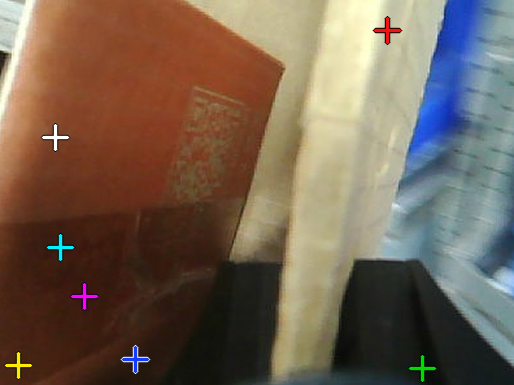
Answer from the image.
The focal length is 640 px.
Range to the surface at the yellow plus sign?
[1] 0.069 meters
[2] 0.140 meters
2
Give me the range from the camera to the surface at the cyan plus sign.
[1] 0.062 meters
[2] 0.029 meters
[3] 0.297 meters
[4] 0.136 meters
4
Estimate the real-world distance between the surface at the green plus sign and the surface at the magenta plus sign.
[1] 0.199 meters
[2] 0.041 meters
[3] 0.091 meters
3
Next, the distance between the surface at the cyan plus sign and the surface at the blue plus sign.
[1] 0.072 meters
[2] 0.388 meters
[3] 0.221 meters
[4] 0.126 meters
1
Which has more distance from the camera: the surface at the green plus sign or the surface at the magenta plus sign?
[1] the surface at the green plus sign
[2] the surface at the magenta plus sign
2
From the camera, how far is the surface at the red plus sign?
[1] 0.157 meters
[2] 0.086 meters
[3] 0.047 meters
2
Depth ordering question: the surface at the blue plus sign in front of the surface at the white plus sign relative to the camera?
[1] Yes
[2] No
2
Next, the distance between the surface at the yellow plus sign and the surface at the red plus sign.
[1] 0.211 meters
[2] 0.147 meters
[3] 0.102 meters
3
